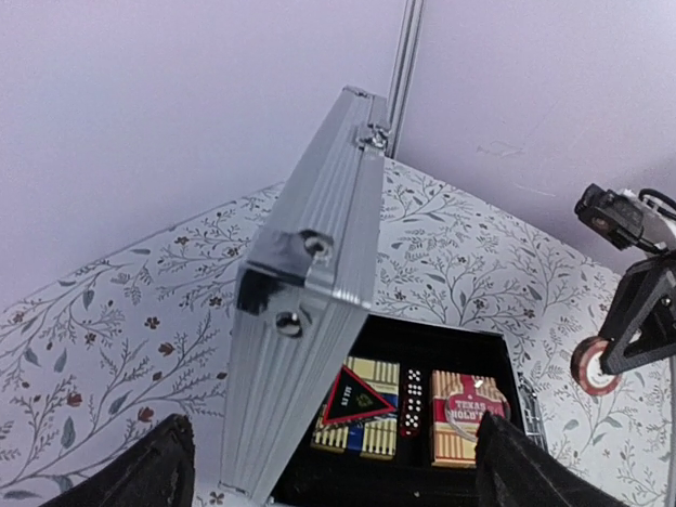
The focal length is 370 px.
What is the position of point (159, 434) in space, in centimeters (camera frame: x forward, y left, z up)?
(7.7, 4.4, -4.5)

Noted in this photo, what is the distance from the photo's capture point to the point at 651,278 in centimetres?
19.5

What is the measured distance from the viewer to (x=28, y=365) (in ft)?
0.883

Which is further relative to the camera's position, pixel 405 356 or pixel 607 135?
pixel 607 135

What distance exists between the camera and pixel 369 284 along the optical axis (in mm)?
88

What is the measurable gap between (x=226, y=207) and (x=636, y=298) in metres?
0.521

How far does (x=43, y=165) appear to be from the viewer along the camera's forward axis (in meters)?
0.297

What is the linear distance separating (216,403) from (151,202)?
11.12 inches

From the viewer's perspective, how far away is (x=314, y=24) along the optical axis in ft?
1.643

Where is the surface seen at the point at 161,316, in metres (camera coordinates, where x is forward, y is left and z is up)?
(0.358, 0.186, -0.068)

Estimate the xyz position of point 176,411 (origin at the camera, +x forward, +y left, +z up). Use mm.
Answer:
(278, 139, -136)

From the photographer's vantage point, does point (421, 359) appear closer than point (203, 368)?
No

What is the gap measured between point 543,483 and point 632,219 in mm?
239

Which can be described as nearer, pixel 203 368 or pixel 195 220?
pixel 203 368

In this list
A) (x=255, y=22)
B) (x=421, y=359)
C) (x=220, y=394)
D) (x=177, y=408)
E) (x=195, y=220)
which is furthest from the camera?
(x=195, y=220)

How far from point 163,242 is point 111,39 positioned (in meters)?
0.266

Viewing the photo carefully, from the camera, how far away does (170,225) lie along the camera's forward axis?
1.584ft

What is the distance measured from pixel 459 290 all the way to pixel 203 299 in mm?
316

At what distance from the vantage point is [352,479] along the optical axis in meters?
0.250

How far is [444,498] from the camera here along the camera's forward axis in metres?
0.241

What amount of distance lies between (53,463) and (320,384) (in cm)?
28.7

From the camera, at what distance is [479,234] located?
582 mm

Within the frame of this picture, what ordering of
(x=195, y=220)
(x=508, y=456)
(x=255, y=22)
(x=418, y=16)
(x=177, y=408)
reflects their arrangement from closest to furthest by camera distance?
(x=508, y=456), (x=177, y=408), (x=255, y=22), (x=195, y=220), (x=418, y=16)
